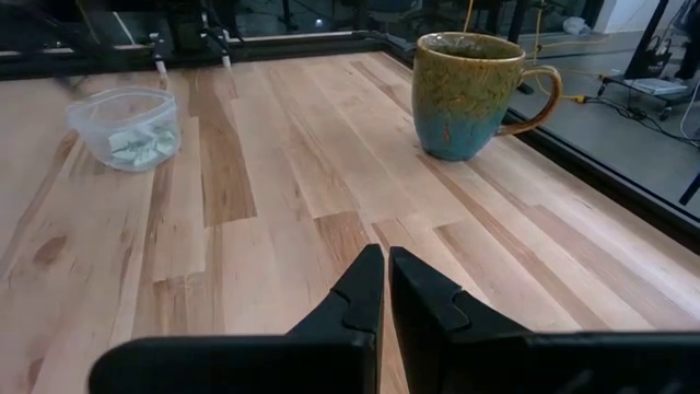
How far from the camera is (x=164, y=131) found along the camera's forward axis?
0.357 metres

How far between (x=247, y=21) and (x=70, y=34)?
3.339 meters

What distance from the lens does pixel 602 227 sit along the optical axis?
0.307 metres

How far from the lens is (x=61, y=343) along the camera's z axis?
0.677 ft

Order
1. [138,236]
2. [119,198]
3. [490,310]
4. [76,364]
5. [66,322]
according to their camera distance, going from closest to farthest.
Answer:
[490,310]
[76,364]
[66,322]
[138,236]
[119,198]

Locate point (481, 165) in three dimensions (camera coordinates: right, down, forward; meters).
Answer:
(0.134, -0.035, 0.380)

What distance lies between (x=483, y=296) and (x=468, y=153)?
0.580 ft

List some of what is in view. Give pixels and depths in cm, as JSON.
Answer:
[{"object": "green-and-brown mug", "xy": [471, 93], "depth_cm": 32.1}]

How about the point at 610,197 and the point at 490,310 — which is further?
the point at 610,197

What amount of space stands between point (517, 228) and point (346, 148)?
0.648ft

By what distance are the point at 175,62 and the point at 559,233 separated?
2.046 ft

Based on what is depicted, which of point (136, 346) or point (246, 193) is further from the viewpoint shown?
point (246, 193)

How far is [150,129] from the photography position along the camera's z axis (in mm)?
341

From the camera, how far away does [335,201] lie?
324 millimetres

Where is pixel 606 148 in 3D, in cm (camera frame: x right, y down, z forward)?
(159.2, -32.0, 224.5)

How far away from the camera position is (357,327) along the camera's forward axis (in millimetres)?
60

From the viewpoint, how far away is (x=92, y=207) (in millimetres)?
305

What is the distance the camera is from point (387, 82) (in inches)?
22.79
